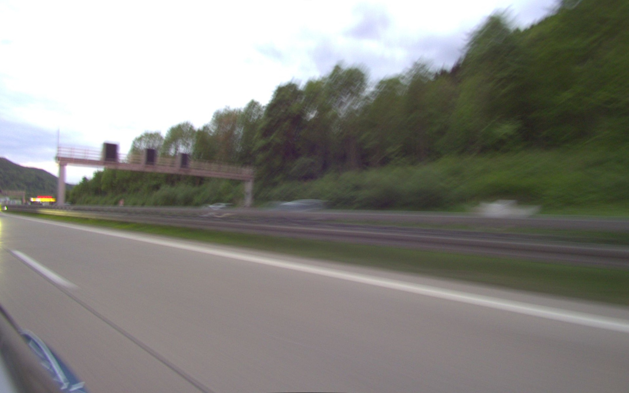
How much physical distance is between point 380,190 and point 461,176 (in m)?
8.37

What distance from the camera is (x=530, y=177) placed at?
28.3 meters

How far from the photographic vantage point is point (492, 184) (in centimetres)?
3059

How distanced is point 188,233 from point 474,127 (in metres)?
41.1

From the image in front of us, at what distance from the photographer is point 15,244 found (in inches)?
448

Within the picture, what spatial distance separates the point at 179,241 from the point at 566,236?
38.5 feet

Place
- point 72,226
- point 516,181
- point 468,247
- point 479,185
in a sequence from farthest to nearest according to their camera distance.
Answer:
point 479,185
point 516,181
point 72,226
point 468,247

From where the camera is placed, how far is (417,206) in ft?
109

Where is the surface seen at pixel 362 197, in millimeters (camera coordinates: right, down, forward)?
(6153, 254, 38019)

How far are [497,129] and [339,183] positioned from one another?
20395 millimetres

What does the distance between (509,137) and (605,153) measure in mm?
9487

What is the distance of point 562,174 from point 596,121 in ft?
43.4

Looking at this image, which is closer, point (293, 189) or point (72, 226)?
point (72, 226)

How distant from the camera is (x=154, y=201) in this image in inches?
2860

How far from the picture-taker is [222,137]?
67161mm

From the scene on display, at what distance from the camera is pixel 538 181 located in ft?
89.8

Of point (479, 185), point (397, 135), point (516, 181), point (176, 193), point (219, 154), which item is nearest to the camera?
point (516, 181)

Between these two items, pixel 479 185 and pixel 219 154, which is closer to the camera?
pixel 479 185

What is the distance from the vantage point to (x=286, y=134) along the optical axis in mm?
54191

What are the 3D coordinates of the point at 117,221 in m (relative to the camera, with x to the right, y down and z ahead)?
(-11.37, 1.52, 19.29)

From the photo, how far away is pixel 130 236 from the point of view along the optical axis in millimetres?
13582

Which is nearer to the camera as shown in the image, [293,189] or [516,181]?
[516,181]

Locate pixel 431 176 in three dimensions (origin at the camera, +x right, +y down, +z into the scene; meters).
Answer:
(13.23, -2.00, 35.40)
